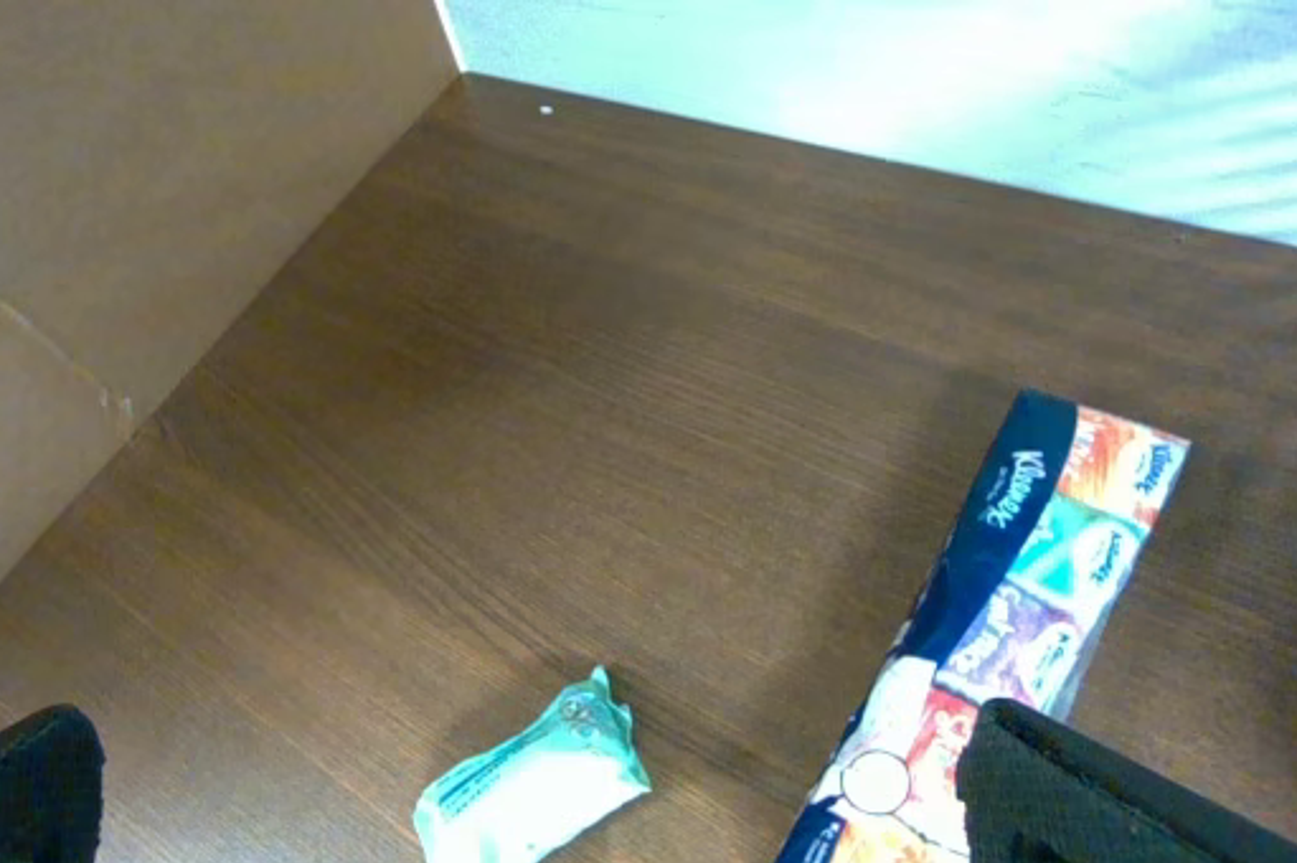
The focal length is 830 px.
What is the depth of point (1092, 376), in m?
0.454
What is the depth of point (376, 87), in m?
0.672
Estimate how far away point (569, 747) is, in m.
0.374
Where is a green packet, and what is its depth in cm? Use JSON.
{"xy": [524, 795], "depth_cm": 37.2}
